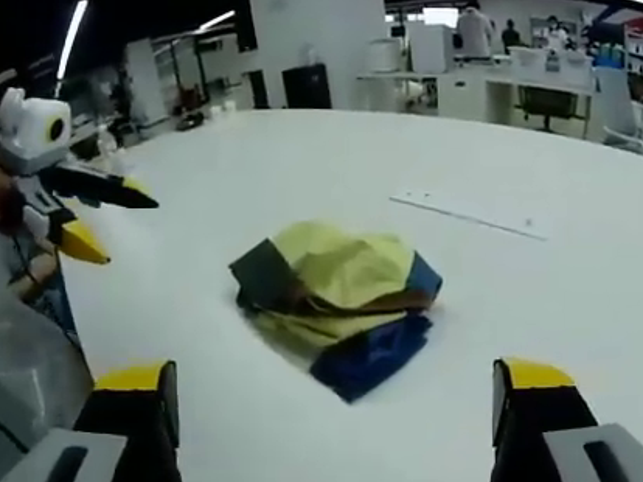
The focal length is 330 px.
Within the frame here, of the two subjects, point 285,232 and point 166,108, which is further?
point 166,108

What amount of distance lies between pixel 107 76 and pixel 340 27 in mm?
4200

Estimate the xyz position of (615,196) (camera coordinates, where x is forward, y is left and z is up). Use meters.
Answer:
(0.468, -0.601, 0.079)

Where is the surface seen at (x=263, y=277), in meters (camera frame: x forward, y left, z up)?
(0.373, 0.067, -0.042)

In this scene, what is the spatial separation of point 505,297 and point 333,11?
3109 millimetres

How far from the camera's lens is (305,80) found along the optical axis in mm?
2686

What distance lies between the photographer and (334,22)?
2595 mm

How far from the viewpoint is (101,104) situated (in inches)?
170.00

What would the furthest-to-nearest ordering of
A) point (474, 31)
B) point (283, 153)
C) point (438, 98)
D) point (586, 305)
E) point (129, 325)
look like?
point (474, 31), point (438, 98), point (283, 153), point (129, 325), point (586, 305)

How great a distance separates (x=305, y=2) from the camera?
251.8 cm

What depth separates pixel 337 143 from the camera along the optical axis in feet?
3.06

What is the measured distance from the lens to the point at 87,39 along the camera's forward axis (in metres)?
3.65

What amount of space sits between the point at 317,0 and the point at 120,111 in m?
4.06

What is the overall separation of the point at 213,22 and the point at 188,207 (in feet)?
18.66

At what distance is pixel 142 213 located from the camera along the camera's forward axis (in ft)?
2.47

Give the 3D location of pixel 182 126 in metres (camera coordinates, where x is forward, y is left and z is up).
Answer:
(1.636, 0.778, 0.622)

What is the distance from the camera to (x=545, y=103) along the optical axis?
7.677 ft

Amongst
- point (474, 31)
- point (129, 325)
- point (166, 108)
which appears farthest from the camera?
point (166, 108)

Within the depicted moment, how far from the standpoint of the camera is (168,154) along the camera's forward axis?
123.1 centimetres

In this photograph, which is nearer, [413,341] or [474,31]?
[413,341]

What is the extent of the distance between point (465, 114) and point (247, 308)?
7.510 ft

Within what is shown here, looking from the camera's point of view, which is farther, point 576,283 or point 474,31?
point 474,31

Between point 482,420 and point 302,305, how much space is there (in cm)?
20.7
